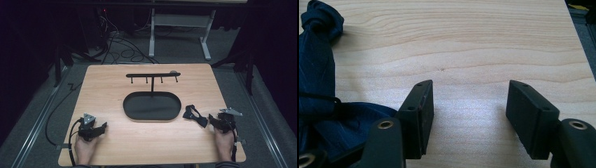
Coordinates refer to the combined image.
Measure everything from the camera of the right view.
1. Which sits closer to the camera, pixel column 515, row 77 or pixel column 421, row 146, in this frame?
pixel column 421, row 146
2. I want to know how far pixel column 475, row 33 is from the camera. (Unit: millimeters) Just the number.
145
3. At what distance from the camera does pixel column 454, row 34 appear in millimeters? Just the number.
145
4. How far is it from pixel column 421, row 146 over to pixel column 397, row 125 in millimeters? Just the number.
16
5. Depth order question: does pixel column 593, row 56 come after pixel column 401, row 80 going away from the camera?
Yes
6. If you stretched a string from pixel column 401, row 80 straight to pixel column 593, row 56, how long would it be in millimeters? Just the number.
1299
